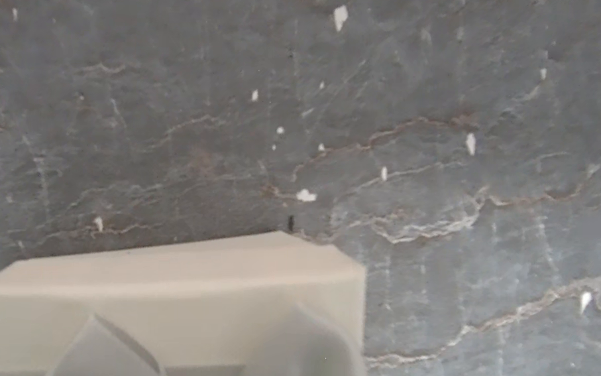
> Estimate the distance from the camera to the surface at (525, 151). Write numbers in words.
eighteen centimetres
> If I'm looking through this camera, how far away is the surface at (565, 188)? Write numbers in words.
nineteen centimetres
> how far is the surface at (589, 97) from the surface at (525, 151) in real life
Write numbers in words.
three centimetres
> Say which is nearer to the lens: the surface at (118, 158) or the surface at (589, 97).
the surface at (118, 158)
